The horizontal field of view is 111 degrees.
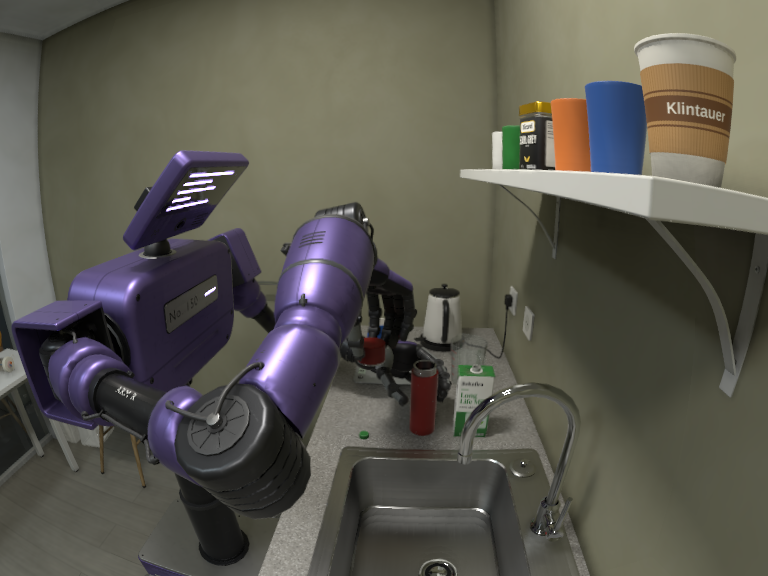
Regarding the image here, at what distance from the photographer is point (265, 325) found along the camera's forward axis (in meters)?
1.416

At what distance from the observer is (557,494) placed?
24.95 inches

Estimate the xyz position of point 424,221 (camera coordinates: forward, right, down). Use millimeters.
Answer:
(1755, 181, -298)

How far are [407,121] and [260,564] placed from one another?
1886 mm

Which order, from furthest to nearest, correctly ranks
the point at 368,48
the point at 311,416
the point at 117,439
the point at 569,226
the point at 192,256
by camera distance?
the point at 117,439 > the point at 368,48 > the point at 192,256 > the point at 569,226 > the point at 311,416

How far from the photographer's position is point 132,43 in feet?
5.154

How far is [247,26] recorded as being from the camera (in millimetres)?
1536

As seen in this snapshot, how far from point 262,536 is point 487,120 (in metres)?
1.968

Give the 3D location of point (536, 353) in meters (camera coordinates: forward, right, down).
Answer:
(1.074, 0.438, 0.188)

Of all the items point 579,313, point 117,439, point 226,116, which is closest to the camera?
point 579,313

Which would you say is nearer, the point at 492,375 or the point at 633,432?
the point at 633,432

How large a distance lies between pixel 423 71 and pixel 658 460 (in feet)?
5.427

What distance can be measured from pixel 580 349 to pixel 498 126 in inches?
45.96

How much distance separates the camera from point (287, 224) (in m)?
1.808

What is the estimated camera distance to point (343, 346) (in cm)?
111.9

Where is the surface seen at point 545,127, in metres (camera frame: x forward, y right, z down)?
(0.559, 0.256, -0.254)

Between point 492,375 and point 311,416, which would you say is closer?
point 311,416

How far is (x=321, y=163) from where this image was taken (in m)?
1.714

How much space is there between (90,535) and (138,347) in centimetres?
162.8

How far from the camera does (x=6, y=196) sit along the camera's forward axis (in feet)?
5.174

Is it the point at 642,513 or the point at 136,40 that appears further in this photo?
the point at 136,40

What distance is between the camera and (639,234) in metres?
0.532

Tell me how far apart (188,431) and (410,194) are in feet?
4.993
